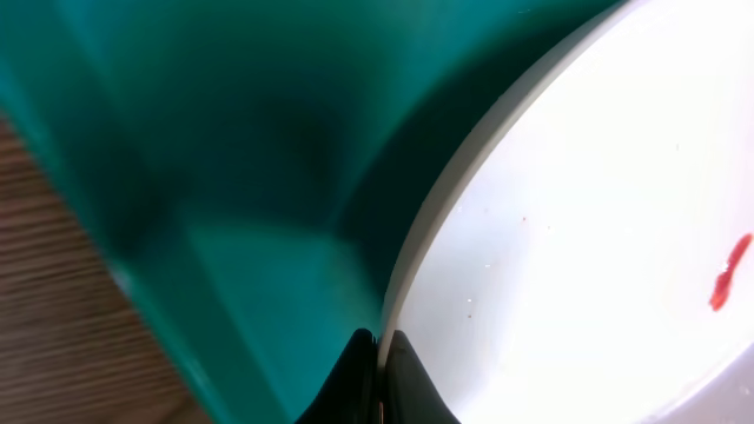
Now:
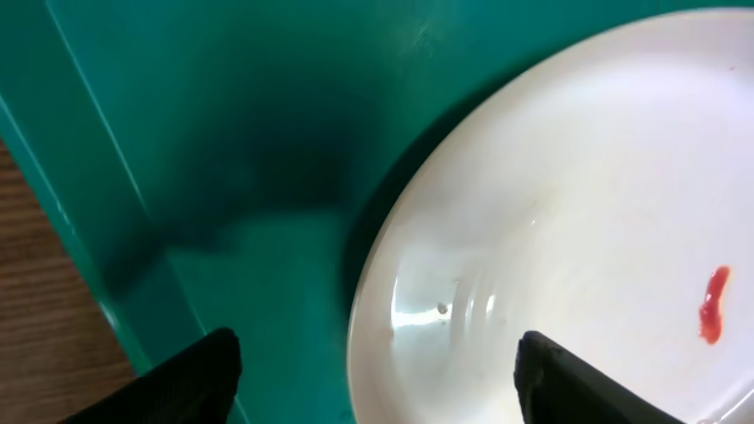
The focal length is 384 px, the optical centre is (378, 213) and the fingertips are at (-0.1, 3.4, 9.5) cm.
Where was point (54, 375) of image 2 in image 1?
[54, 325]
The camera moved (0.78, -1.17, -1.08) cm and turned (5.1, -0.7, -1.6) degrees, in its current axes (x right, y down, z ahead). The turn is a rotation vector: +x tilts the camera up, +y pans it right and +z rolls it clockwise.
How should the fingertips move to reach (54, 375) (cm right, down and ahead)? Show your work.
Same point in image 1: (54, 325)
Lens distortion: small
Without the rotation = (54, 325) rotated by (-5.1, 0.7, 1.6) degrees = (49, 352)
Disparity in y = 352 - 375 = -23 px
Pixels from centre = 352 - 213 = 139 px
Depth = (focal length * move down - pixels from centre * move ahead) / disparity = (384 * (-1.17) - 139 * (-1.08)) / (-23) = (-449.28 - (-150.12)) / (-23) = -299.16 / (-23) = 13.0 cm
Right of the camera = (x - centre x) * depth / focal length = (54 - 378) * 13.0 / 384 = -11.0 cm
Down from the camera = (y - centre y) * depth / focal length = (375 - 213) * 13.0 / 384 = 5.5 cm
From the fingertips = (right, down, depth) - fingertips = (-11.0, 5.5, 13.0) - (-0.1, 3.4, 9.5) = (-10.9, 2.1, 3.5) cm
If I closed now, would that point be between the fingertips? no
